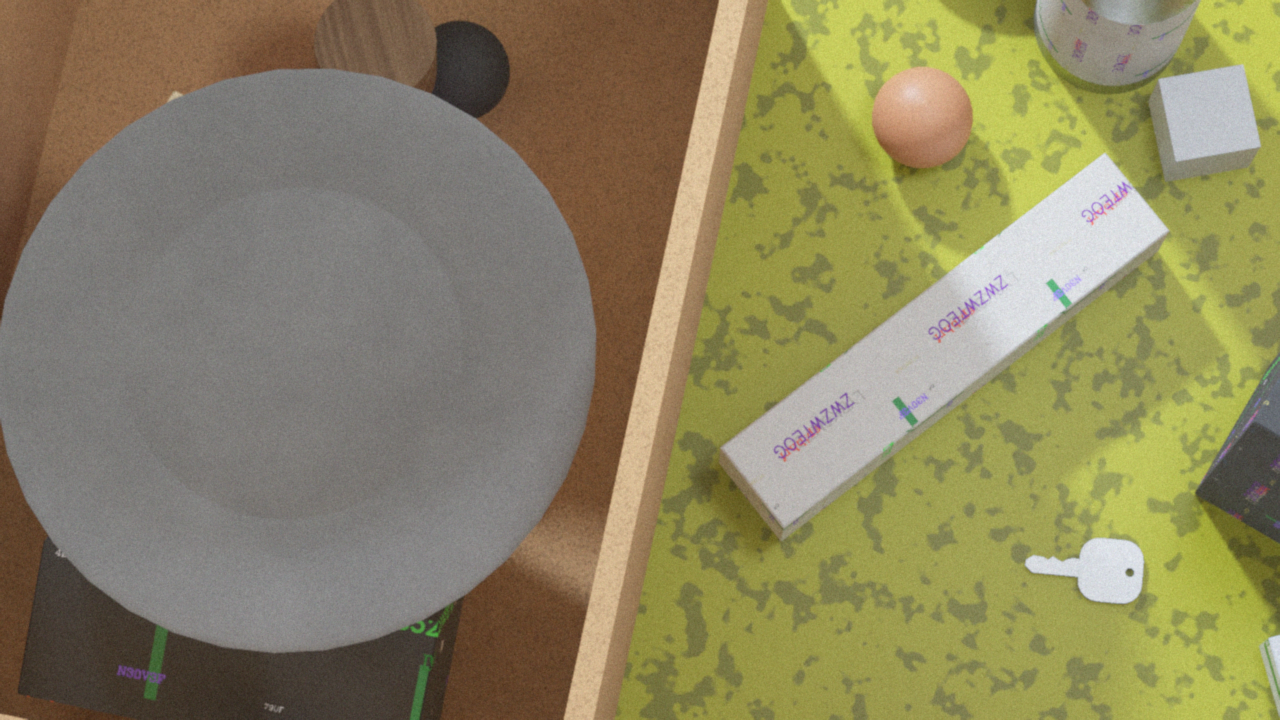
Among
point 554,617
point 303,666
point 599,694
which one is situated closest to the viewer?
point 599,694

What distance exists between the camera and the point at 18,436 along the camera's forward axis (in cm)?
144.6

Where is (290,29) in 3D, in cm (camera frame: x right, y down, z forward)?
(-15.0, -14.2, 170.1)

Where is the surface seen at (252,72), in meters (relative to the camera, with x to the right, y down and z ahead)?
(-0.166, -0.123, 1.697)

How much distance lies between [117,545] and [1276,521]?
48.0cm

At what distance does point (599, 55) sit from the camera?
1698mm

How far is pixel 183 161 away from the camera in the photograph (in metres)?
1.44

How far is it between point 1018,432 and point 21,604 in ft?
1.39

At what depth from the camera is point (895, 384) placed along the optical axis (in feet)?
5.36

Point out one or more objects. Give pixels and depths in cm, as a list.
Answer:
- box [942,347]: 163.6 cm
- ball [470,67]: 165.4 cm

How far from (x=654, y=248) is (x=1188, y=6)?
25.2 centimetres

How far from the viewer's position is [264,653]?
154.7cm

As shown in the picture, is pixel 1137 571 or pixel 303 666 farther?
pixel 1137 571

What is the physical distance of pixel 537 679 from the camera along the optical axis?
164.6 cm

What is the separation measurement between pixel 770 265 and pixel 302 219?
283 mm

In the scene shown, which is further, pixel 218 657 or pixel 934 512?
pixel 934 512

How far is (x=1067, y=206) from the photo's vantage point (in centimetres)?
164.7

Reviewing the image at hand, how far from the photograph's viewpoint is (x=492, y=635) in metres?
1.65
